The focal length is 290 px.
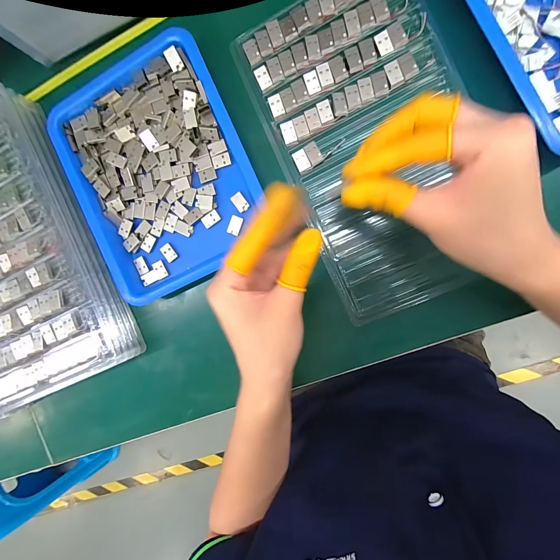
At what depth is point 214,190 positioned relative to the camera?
0.286 m

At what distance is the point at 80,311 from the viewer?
278mm

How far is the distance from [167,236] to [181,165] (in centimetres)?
7.2

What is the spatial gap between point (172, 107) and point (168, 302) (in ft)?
0.634

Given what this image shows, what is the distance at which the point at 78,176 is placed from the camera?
29.3cm

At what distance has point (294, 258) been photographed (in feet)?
0.609

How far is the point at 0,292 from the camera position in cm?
28.8

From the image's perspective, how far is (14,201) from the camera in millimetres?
282

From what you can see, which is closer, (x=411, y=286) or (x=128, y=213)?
(x=411, y=286)

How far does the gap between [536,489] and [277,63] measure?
38.5 cm

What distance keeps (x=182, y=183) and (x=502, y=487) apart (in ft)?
1.159

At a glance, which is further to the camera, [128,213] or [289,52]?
[128,213]

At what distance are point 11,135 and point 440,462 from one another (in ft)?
1.575

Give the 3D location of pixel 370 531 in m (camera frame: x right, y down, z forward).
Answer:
(0.061, 0.169, 0.194)

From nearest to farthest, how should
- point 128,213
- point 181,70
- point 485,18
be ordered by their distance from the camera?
point 485,18 → point 181,70 → point 128,213

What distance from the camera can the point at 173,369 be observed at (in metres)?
0.324

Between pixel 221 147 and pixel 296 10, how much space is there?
135mm

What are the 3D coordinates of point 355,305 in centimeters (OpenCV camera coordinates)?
(7.2, 2.4, 27.7)

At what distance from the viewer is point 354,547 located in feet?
0.622

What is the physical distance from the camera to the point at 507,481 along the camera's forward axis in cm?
20.0

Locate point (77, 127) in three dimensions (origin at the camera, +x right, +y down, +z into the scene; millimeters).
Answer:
(-205, -154, 293)

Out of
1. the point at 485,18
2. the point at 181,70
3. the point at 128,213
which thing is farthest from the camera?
the point at 128,213

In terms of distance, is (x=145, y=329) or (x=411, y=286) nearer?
(x=411, y=286)
